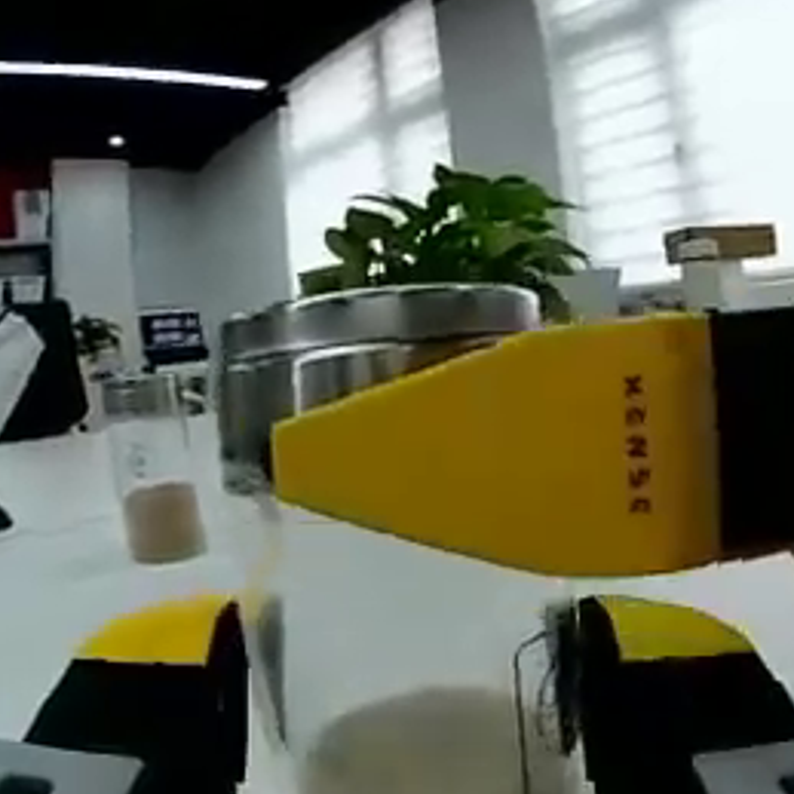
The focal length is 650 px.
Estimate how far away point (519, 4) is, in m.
2.794
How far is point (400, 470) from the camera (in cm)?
6.4
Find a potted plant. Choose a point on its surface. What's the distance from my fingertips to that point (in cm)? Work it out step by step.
Where the fingertips would meet: at (405, 569), depth ≈ 12.4 cm
Potted plant: at (476, 231), depth ≈ 86.5 cm
Forward = object depth − fingertip depth = 86.5 − 12.4 = 74.1 cm
Right of the fingertips ≈ 8.1 cm
Down from the fingertips ≈ -17.1 cm
Distance = √(forward² + right² + down²) = √(74.1² + 8.1² + (-17.1)²) = 76.5 cm
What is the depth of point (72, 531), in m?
0.451
